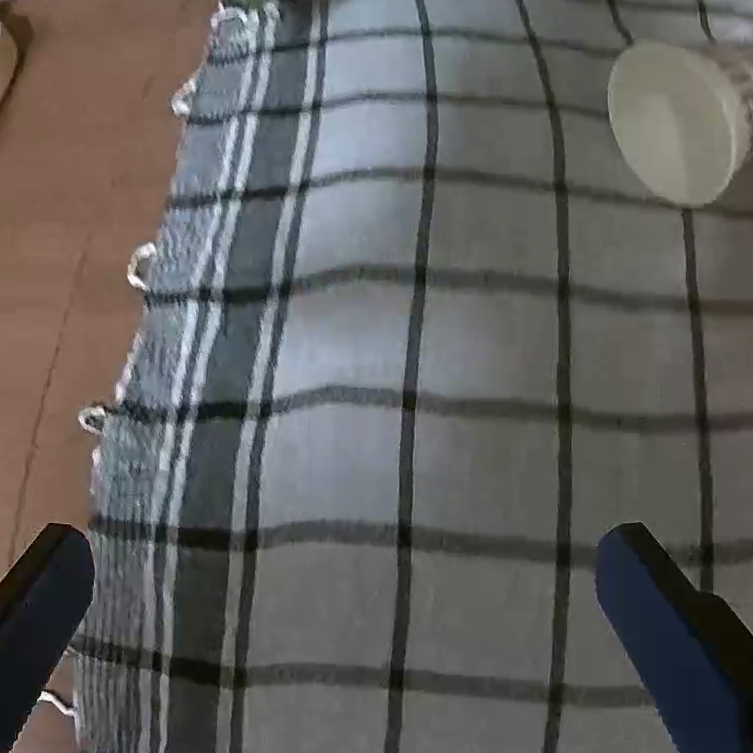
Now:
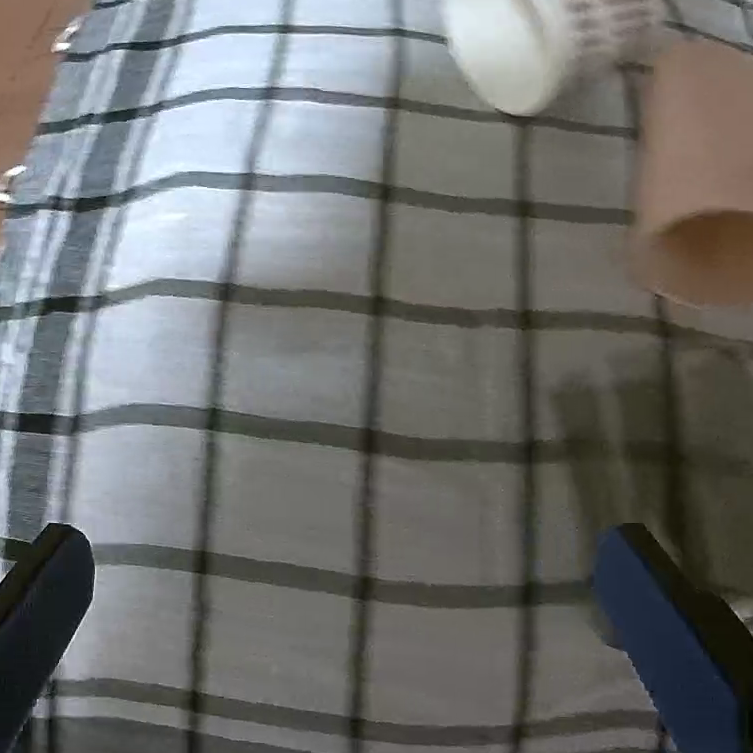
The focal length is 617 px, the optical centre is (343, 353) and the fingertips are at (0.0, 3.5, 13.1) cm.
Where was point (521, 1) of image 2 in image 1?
[695, 89]
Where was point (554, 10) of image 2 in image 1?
[729, 100]
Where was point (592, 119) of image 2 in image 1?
[748, 204]
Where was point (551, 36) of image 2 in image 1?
[728, 128]
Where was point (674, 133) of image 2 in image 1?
out of view
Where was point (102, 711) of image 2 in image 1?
out of view
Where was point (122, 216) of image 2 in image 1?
[283, 313]
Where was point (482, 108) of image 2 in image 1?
[647, 196]
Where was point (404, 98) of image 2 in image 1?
[568, 183]
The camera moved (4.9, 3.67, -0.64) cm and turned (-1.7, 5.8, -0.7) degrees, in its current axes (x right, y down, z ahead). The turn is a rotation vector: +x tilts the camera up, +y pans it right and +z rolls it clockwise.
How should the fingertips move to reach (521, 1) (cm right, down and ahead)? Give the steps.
In image 1: (695, 89)
Lens distortion: too large to triangulate
Estimated depth ≈ 22.1 cm
Right of the camera ≈ 7.5 cm
Down from the camera ≈ -14.8 cm
From the fingertips = (right, down, depth) - fingertips = (7.5, -14.8, 22.1) - (0.0, 3.5, 13.1) = (7.5, -18.3, 9.0) cm
If I closed now, would that point be between the fingertips? no
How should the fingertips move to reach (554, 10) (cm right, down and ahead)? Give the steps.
In image 1: (729, 100)
Lens distortion: too large to triangulate
Estimated depth ≈ 21.6 cm
Right of the camera ≈ 8.7 cm
Down from the camera ≈ -14.2 cm
From the fingertips = (right, down, depth) - fingertips = (8.7, -14.2, 21.6) - (0.0, 3.5, 13.1) = (8.7, -17.7, 8.5) cm
If I closed now, would that point be between the fingertips? no
